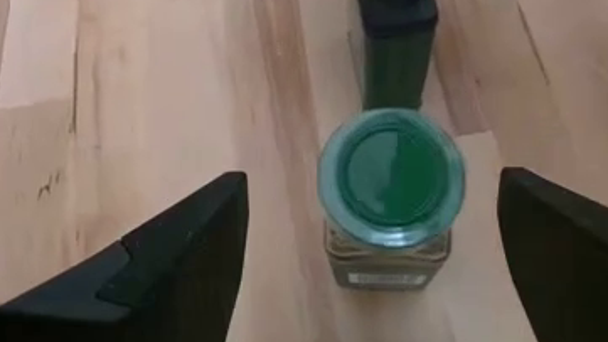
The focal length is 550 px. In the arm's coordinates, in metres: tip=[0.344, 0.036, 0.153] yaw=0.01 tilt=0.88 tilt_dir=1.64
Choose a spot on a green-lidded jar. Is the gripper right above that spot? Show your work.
Green-lidded jar: at (391, 176)
Going straight down, the gripper lands at: (376, 264)
Error right in the image ~ 0.005 m
Error up in the image ~ 0.025 m
Image right, in the arm's axes = (cos(yaw), sin(yaw)) = (cos(0.01), sin(0.01)) = (1.000, 0.010)
Image up, in the arm's axes = (-sin(yaw), cos(yaw)) = (-0.010, 1.000)
Move = error right * image right + error up * image up = 0.005 * (1.000, 0.010) + 0.025 * (-0.010, 1.000) = (0.005, 0.025) m
Target = tip + move = (0.344, 0.036) + (0.005, 0.025) = (0.349, 0.061) m
Length of the move = sqrt(0.005**2 + 0.025**2) = 0.025 m
Lined up (within 0.02 m)? 0.025 >= 0.02, so no
